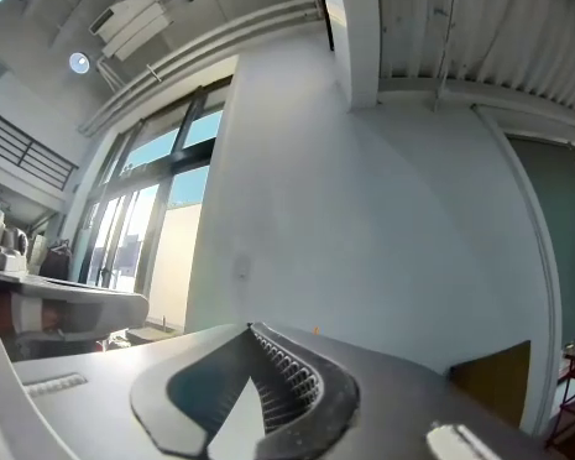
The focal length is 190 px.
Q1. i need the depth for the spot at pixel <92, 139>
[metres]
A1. 3.073 m or so.

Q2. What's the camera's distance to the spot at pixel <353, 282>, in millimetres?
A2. Approximately 901 mm.

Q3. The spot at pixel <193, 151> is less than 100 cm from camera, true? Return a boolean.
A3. false

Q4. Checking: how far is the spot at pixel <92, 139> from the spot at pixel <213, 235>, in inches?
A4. Roughly 221.4 in.

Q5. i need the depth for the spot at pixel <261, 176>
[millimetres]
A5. 1257 mm.

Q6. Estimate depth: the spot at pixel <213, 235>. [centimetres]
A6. Roughly 117.5 cm.

